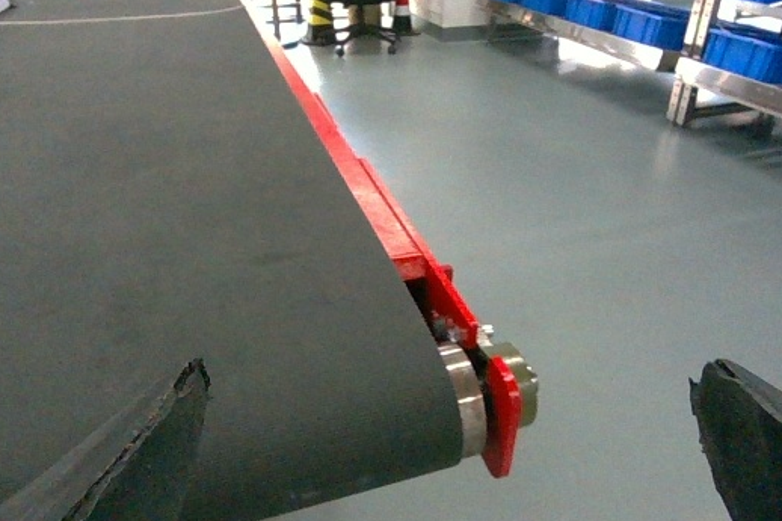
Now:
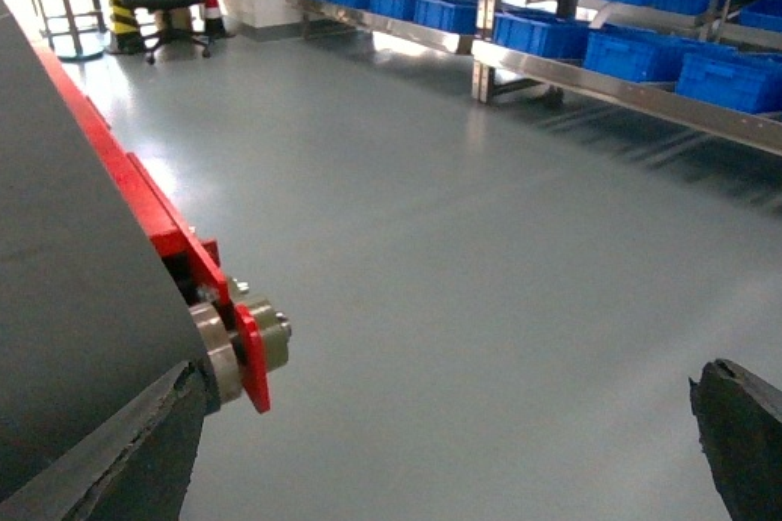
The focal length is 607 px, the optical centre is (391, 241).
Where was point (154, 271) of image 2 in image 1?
[399, 298]
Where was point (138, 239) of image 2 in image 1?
[380, 258]
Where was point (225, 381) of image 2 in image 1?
[472, 439]
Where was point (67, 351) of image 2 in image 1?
[318, 378]
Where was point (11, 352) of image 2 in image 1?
[265, 369]
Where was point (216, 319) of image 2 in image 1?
[466, 363]
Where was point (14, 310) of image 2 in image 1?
[265, 320]
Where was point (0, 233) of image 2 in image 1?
[246, 231]
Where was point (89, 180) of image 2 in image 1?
[325, 185]
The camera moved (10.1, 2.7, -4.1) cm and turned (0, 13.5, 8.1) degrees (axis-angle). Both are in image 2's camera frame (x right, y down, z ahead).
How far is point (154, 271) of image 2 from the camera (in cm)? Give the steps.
Match in image 1: (399, 298)
Lens distortion: small
With the camera's turn undone = (399, 298) rotated by (0, -13.5, -8.1) degrees = (262, 308)
Parallax in x = 262 − 154 = 108 px
Pixels from centre = 262 − 391 = -129 px
Depth = (focal length × move right − pixels from centre × move ahead) ÷ parallax = (607 × 10.1 − (-129) × (-4.1)) ÷ 108 = (6130.7 − 528.9) ÷ 108 = 5601.8 ÷ 108 = 51.9 cm
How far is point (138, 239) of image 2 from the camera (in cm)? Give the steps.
Match in image 1: (380, 258)
Lens distortion: small
With the camera's turn undone = (380, 258) rotated by (0, -13.5, -8.1) degrees = (237, 270)
Parallax in x = 237 − 138 = 99 px
Pixels from centre = 237 − 391 = -154 px
Depth = (focal length × move right − pixels from centre × move ahead) ÷ parallax = (607 × 10.1 − (-154) × (-4.1)) ÷ 99 = (6130.7 − 631.4) ÷ 99 = 5499.3 ÷ 99 = 55.5 cm
